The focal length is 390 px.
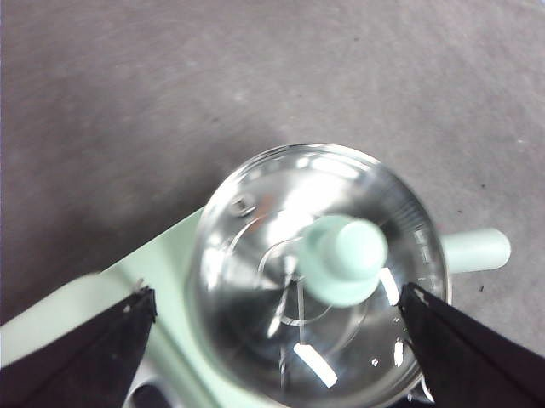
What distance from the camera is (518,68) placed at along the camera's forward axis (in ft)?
1.834

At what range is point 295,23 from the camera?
48.1 centimetres

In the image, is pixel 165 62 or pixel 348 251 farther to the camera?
pixel 165 62

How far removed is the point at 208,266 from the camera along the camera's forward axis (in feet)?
0.699

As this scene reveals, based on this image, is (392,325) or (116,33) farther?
(116,33)

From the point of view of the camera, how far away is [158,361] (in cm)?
24.5

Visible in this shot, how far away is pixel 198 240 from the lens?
0.210 m

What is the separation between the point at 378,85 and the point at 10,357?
0.446m

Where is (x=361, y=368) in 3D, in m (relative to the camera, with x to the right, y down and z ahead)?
(0.048, 0.095, 0.224)

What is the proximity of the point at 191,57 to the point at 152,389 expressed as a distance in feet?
1.129

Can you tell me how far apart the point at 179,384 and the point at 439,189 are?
34.6 centimetres

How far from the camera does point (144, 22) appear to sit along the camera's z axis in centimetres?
42.6

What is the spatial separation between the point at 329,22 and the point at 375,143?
176 millimetres

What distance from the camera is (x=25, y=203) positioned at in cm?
33.1

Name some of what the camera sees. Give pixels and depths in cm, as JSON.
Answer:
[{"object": "knob", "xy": [342, 257], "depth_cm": 18.7}]

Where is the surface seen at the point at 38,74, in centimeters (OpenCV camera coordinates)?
(-23.2, -12.6, 37.4)

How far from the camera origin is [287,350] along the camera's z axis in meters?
0.220

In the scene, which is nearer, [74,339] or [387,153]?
[74,339]
